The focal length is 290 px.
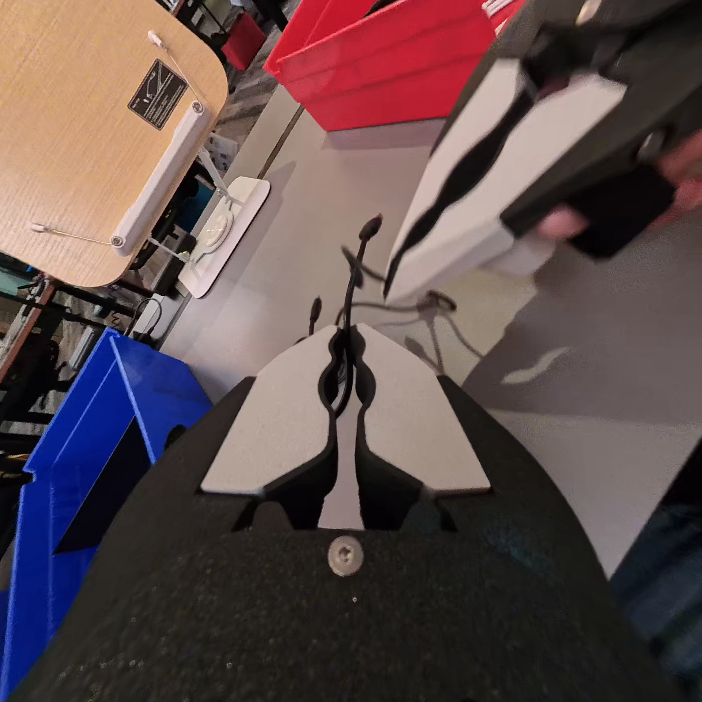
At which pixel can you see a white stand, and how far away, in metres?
[95,133], 0.348 metres

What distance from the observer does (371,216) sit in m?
0.313

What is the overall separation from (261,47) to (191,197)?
9.056 ft

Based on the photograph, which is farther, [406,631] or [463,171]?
[463,171]

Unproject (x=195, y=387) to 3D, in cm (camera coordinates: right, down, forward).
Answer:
(-20.1, 4.7, 38.2)

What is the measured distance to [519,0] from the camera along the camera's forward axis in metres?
0.204

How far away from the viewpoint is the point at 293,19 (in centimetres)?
36.0

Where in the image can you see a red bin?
[380,76]

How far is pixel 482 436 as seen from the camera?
0.245ft

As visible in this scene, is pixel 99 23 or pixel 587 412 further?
pixel 99 23

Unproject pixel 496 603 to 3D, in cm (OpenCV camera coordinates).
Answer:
(2.2, 3.7, 4.4)

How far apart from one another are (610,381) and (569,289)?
0.198 feet

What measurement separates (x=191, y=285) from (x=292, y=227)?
0.241 meters

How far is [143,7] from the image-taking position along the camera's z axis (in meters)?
0.342

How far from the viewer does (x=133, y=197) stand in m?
0.369

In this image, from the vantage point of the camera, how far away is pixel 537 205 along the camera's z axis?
0.307ft

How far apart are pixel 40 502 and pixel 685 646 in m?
0.584

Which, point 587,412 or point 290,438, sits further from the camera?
point 587,412

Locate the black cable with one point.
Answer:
[351,281]

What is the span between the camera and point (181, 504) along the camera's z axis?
60 mm
